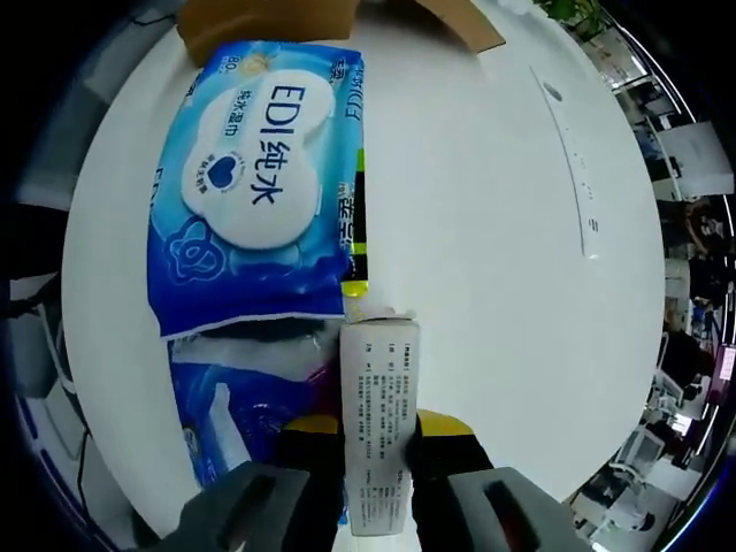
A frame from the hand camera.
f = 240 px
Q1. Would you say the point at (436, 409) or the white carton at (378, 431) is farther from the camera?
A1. point at (436, 409)

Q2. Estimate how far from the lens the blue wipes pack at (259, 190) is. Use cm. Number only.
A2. 9.1

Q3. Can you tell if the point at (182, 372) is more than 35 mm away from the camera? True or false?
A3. true

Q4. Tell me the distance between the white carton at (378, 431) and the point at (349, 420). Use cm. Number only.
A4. 1.2

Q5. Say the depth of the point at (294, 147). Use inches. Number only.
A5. 3.7

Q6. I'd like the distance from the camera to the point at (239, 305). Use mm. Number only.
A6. 91

